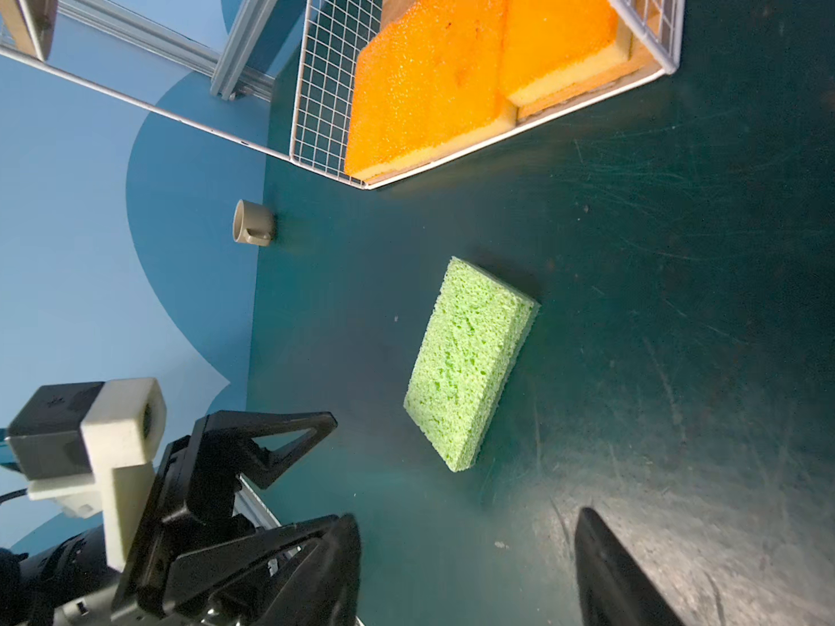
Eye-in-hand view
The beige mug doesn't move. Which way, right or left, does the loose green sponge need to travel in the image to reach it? Left.
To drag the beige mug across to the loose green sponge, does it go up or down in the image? Down.
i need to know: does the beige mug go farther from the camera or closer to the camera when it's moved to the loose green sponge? Closer.
